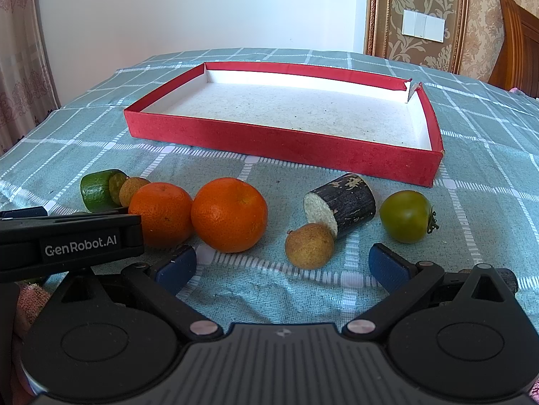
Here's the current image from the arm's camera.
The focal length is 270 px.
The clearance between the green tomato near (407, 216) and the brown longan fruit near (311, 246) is 1.5 inches.
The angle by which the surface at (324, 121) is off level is 2 degrees.
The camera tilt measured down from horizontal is 44 degrees.
